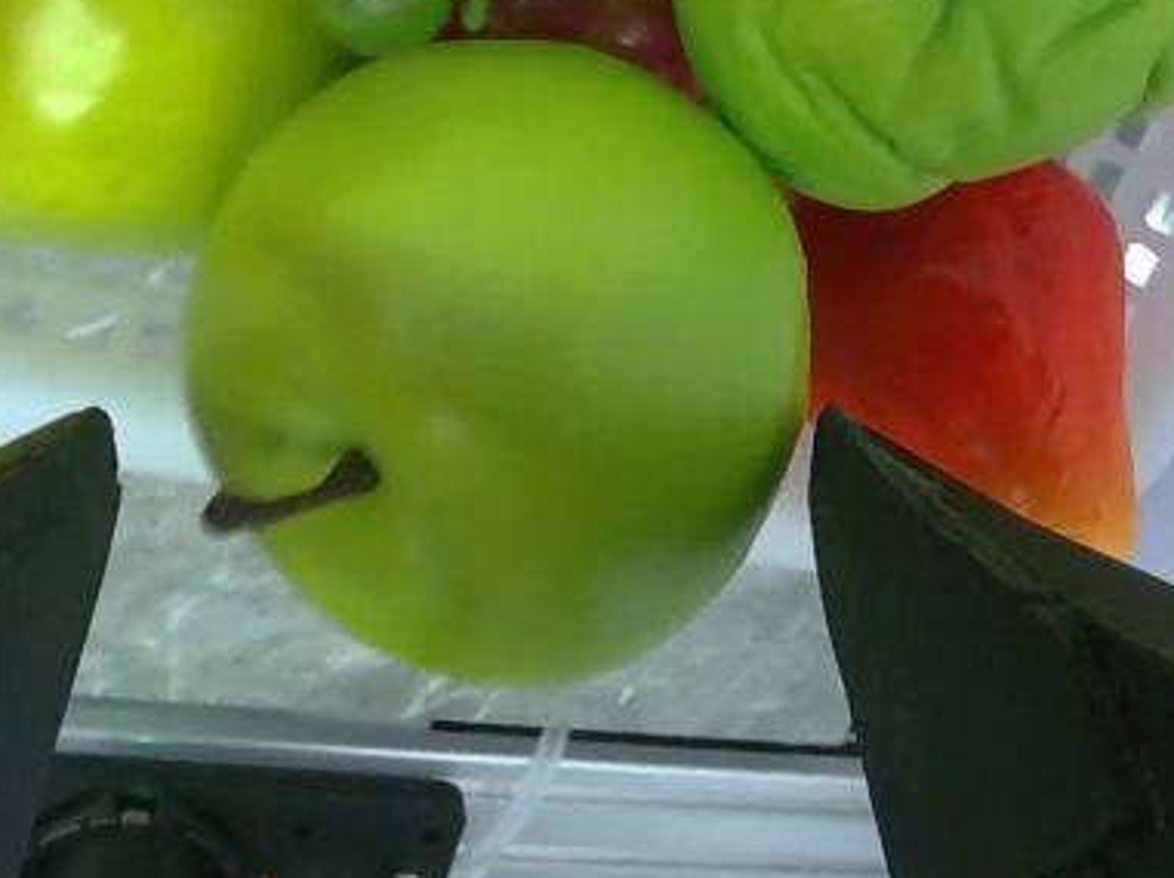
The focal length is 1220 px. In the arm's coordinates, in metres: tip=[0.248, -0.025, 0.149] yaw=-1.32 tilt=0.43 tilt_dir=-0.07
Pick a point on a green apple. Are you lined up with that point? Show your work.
Green apple: pixel (506, 361)
Going straight down, the gripper lands at: (454, 442)
Error right in the image ~ 0.004 m
Error up in the image ~ 0.021 m
Image right, in the arm's axes = (cos(yaw), sin(yaw)) = (cos(-1.32), sin(-1.32)) = (0.248, -0.969)
Image up, in the arm's axes = (-sin(yaw), cos(yaw)) = (0.969, 0.248)
Move = error right * image right + error up * image up = 0.004 * (0.248, -0.969) + 0.021 * (0.969, 0.248) = (0.021, 0.001) m
Goal = tip + move = (0.248, -0.025) + (0.021, 0.001) = (0.269, -0.024) m
Length of the move = sqrt(0.021**2 + 0.001**2) = 0.021 m
Lined up (within 0.02 m)? 0.021 >= 0.02, so no
